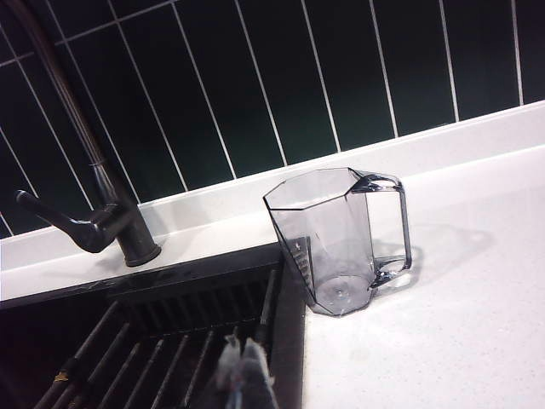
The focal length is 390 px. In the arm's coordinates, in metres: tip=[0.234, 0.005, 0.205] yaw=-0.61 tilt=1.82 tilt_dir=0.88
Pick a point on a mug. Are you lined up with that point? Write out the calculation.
Mug: at (331, 247)
Where the gripper would land if lowered vertically: below the picture
Gap right in the picture ≈ 0.029 m
Gap up in the picture ≈ 0.182 m
Picture right, in the arm's axes = (cos(yaw), sin(yaw)) = (cos(-0.61), sin(-0.61)) = (0.820, -0.573)
Picture up, in the arm's axes = (-sin(yaw), cos(yaw)) = (0.573, 0.820)
Move = gap right × picture right + gap up × picture up = 0.029 × (0.820, -0.573) + 0.182 × (0.573, 0.820) = (0.128, 0.133) m
New position = tip + move = (0.234, 0.005) + (0.128, 0.133) = (0.362, 0.138) m
Distance to move = √(0.128² + 0.133²) = 0.185 m
Lined up (within 0.02 m)? 0.185 ≥ 0.02, so no
